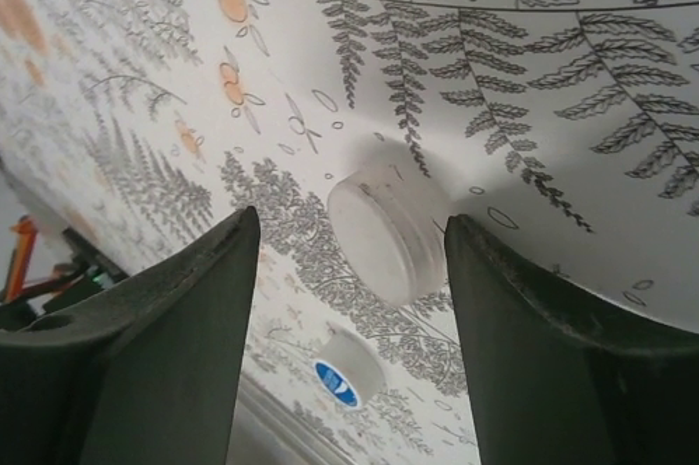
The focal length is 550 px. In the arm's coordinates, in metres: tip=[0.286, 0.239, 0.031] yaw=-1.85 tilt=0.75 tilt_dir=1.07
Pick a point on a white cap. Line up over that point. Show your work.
White cap: pixel (388, 234)
Going straight down, the gripper lands at: (353, 221)
Offset right in the picture ≈ 0.012 m
Offset up in the picture ≈ 0.004 m
Picture right, in the arm's axes = (cos(yaw), sin(yaw)) = (cos(-1.85), sin(-1.85)) = (-0.276, -0.961)
Picture up, in the arm's axes = (-sin(yaw), cos(yaw)) = (0.961, -0.276)
Move = offset right × picture right + offset up × picture up = 0.012 × (-0.276, -0.961) + 0.004 × (0.961, -0.276) = (0.001, -0.013) m
Goal = tip + move = (0.286, 0.239) + (0.001, -0.013) = (0.287, 0.226) m
Distance to move = √(0.001² + (-0.013)²) = 0.013 m
Lined up to begin with (within 0.02 m)? 0.013 < 0.02, so yes
